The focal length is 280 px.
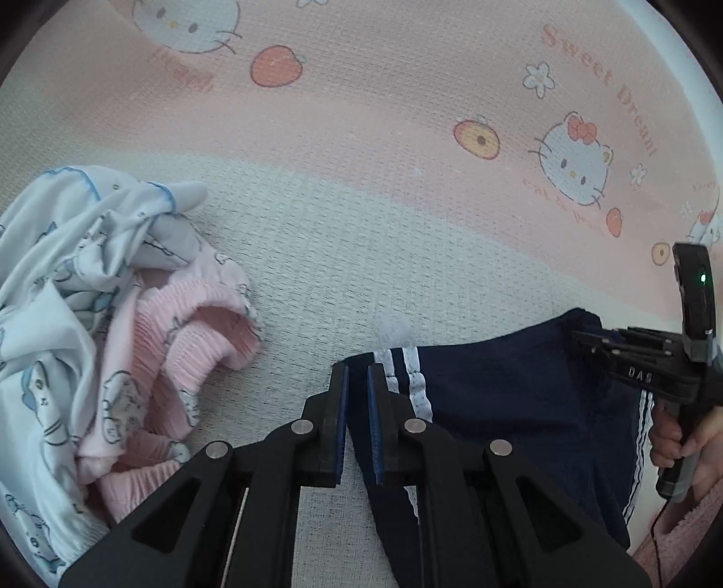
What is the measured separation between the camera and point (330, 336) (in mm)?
157

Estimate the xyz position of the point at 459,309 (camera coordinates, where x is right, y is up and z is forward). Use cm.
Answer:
(7.2, -0.7, 18.3)

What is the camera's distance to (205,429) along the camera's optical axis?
0.120m

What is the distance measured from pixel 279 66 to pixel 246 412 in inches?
14.71

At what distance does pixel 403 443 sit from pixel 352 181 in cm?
20.2

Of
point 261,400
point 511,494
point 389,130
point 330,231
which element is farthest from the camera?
point 389,130

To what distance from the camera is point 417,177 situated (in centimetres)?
24.0

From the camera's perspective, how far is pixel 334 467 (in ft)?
0.219

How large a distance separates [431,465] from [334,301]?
0.389 feet

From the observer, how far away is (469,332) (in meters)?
0.178

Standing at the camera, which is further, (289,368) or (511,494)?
(289,368)

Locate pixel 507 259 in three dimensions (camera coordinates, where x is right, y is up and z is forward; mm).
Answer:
(135, 35, 219)

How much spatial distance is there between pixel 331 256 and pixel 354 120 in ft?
0.636

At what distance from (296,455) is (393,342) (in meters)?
0.104

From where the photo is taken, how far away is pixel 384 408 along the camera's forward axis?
90mm

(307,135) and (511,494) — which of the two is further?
(307,135)

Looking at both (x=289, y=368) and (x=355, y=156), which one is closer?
(x=289, y=368)

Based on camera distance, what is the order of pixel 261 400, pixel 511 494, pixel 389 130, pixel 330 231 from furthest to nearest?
pixel 389 130 > pixel 330 231 > pixel 261 400 > pixel 511 494

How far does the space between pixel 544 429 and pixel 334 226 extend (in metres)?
0.211

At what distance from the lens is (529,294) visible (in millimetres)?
208

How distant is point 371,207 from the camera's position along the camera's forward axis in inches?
8.19

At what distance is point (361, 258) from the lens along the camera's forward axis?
18.5 centimetres

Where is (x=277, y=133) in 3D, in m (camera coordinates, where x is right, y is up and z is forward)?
(-0.076, 0.160, 0.227)
